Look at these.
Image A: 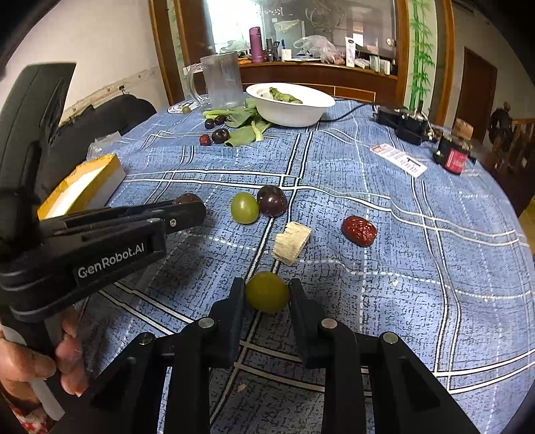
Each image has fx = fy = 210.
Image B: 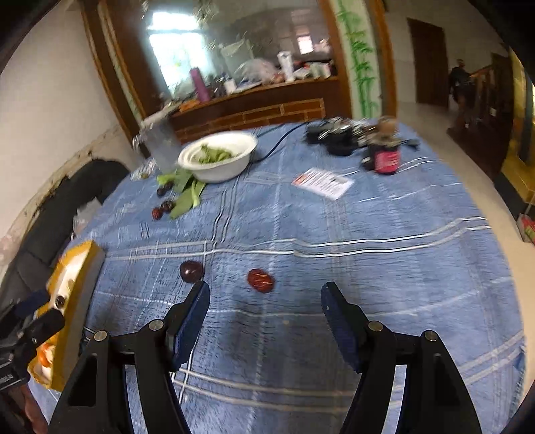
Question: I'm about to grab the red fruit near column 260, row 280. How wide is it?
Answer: about 2.1 cm

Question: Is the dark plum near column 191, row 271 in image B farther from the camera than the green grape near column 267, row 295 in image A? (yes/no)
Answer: yes

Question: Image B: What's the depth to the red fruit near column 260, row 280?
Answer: about 19.2 cm

